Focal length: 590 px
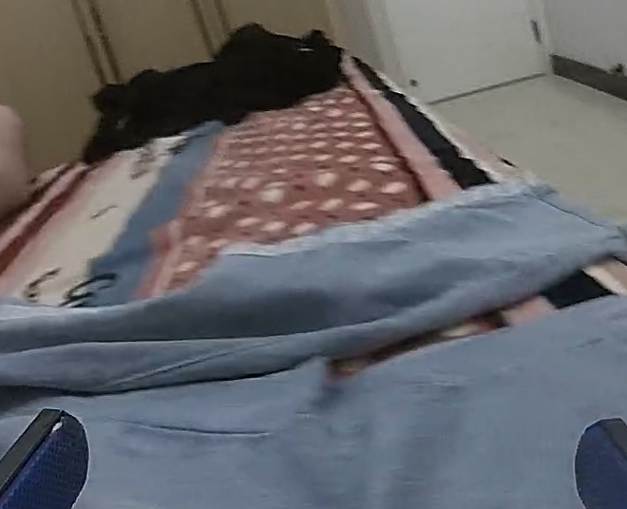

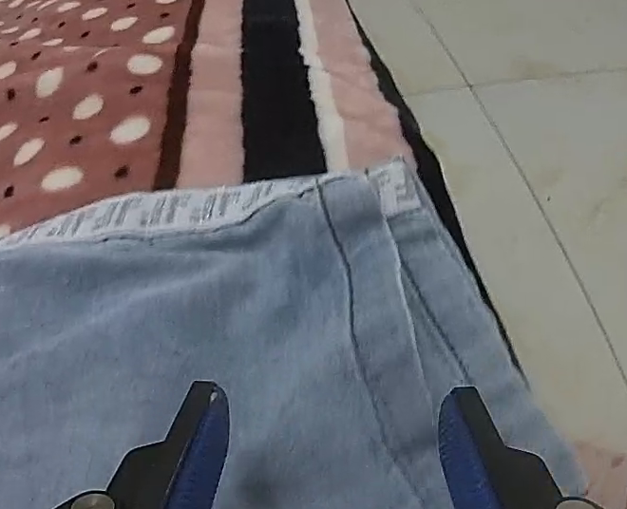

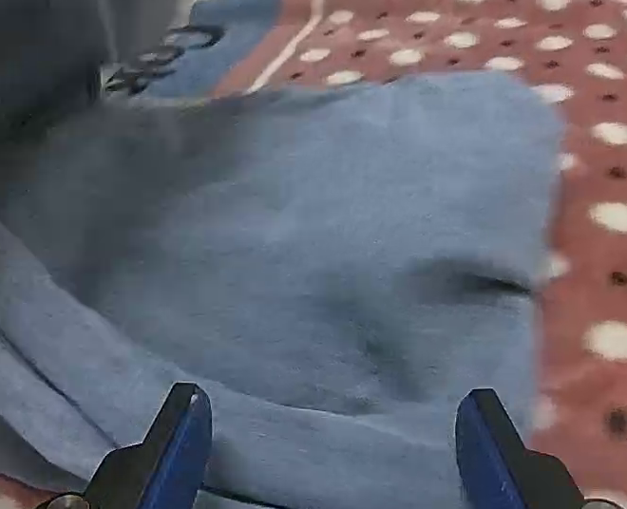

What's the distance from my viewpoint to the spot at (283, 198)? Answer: 0.6 feet
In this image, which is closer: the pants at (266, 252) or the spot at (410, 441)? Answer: the spot at (410, 441)
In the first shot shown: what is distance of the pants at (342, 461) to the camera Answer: 0.8 feet
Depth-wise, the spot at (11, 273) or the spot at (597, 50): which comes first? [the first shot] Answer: the spot at (11, 273)
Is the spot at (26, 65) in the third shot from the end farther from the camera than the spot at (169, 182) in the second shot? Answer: yes
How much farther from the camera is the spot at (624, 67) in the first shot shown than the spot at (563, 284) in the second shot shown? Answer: 4.2 feet
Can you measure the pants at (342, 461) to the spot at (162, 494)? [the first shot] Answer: 0.3 feet
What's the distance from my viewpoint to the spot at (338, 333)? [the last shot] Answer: 0.5 feet
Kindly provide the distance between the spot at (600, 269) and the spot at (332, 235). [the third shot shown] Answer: 0.3 feet
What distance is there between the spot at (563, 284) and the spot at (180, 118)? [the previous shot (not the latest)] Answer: 2.3 feet
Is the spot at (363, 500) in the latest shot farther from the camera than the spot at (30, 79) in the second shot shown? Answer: no
